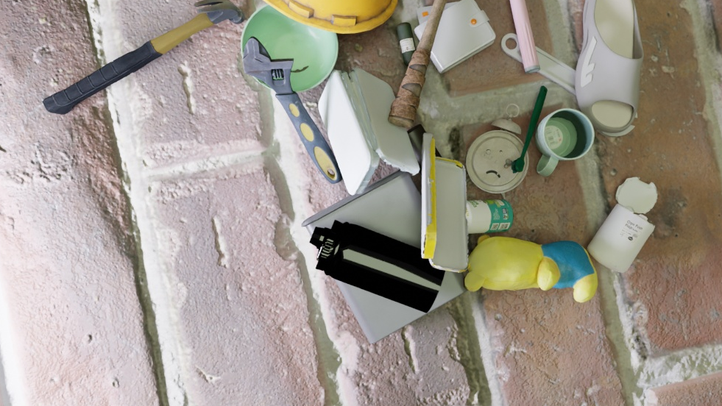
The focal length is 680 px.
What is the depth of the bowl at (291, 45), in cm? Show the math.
Endpoints: (242, 32), (332, 70)
Actual size ≈ 15.9 cm
Apparent size = sqrt((332 - 242)^2 + (70 - 32)^2) = 98 px
Depth = focal length * actual size / apparent size = 680 * 15.9 / 98 = 110.3 cm
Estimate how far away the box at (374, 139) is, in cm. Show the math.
Endpoints: (330, 75), (369, 183)
Actual size ≈ 18.3 cm
Apparent size = sqrt((369 - 330)^2 + (183 - 75)^2) = 115 px
Depth = focal length * actual size / apparent size = 680 * 18.3 / 115 = 108.2 cm
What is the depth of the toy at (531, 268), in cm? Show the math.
Endpoints: (468, 261), (597, 274)
Actual size ≈ 20.9 cm
Apparent size = sqrt((597 - 468)^2 + (274 - 261)^2) = 130 px
Depth = focal length * actual size / apparent size = 680 * 20.9 / 130 = 109.3 cm
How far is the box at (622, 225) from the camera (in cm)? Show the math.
Endpoints: (650, 182), (606, 267)
Actual size ≈ 16.3 cm
Apparent size = sqrt((650 - 606)^2 + (267 - 182)^2) = 96 px
Depth = focal length * actual size / apparent size = 680 * 16.3 / 96 = 115.5 cm
